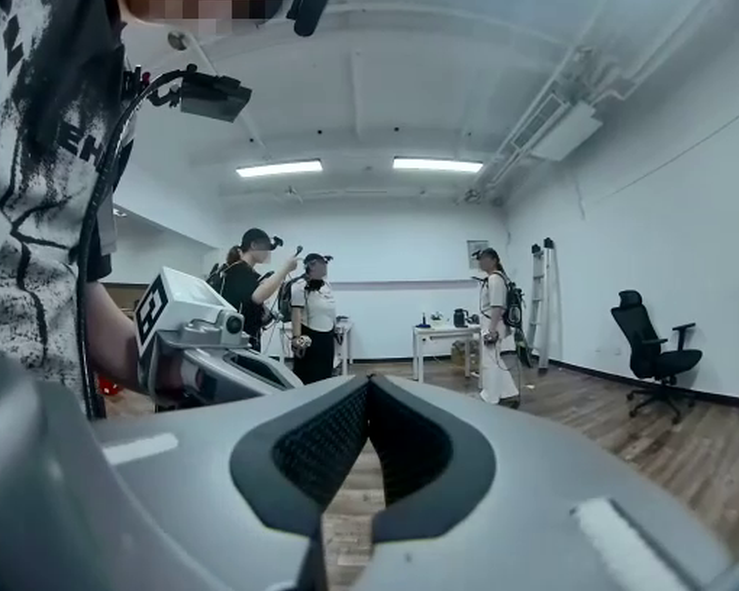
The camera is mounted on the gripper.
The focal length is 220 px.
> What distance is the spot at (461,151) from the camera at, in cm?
254.3 centimeters
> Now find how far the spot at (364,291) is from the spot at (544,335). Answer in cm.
281.8 centimeters
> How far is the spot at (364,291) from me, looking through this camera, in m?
3.705 meters
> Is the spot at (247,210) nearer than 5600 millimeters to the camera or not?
yes
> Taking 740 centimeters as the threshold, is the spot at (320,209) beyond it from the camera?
no
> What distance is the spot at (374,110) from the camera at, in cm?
215.3 centimeters
